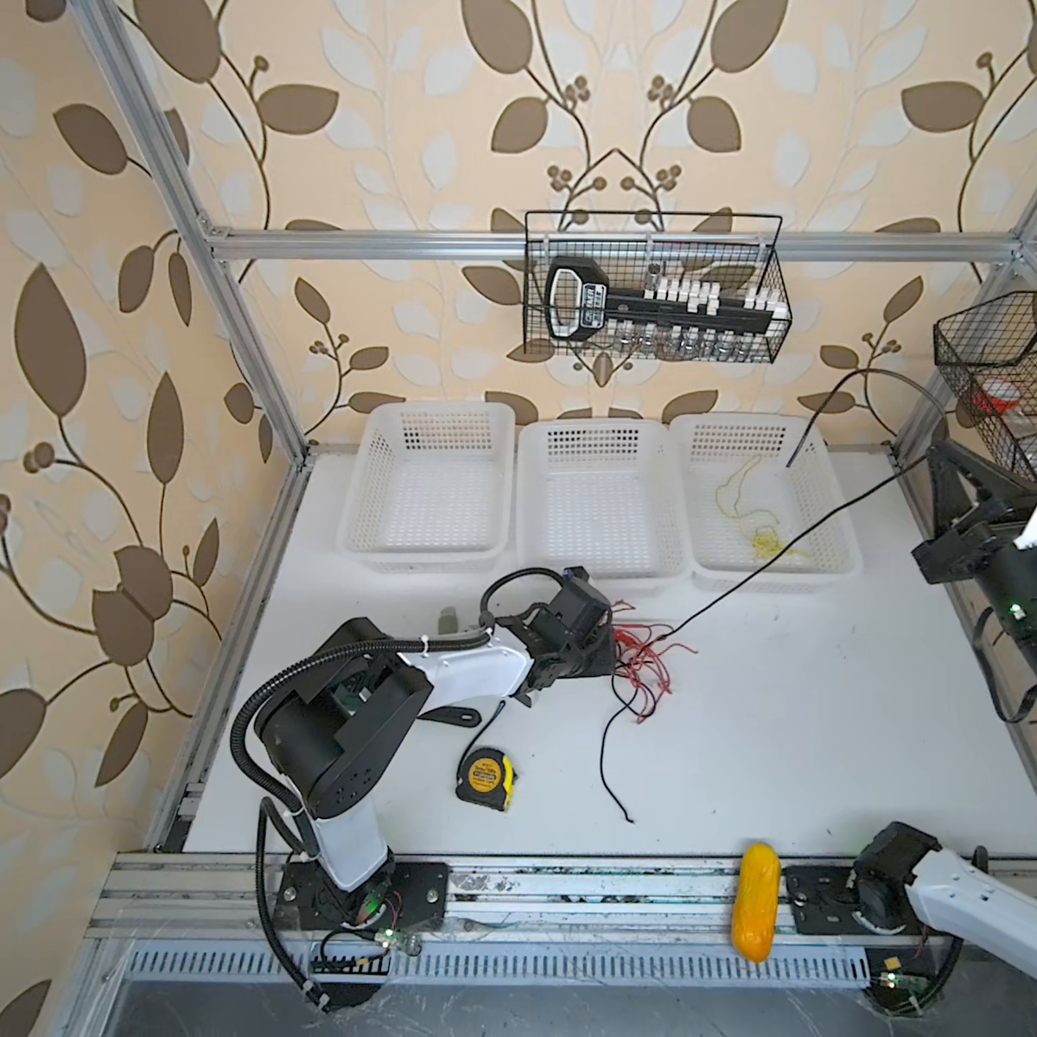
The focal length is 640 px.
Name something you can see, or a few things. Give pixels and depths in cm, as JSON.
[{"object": "red white item in basket", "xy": [1000, 397], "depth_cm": 81.4}, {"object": "yellow corn toy", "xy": [758, 881], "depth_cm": 73.4}, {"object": "back black wire basket", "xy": [599, 286], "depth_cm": 83.4}, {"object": "black socket tool set", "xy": [581, 302], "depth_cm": 85.6}, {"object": "yellow black tape measure", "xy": [486, 778], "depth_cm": 81.3}]
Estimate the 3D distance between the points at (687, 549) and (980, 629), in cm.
50.2
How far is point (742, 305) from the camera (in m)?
0.835
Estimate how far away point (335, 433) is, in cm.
122.0
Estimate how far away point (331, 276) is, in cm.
99.2
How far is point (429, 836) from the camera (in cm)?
88.5
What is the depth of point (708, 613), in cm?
76.2
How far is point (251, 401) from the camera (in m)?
1.124
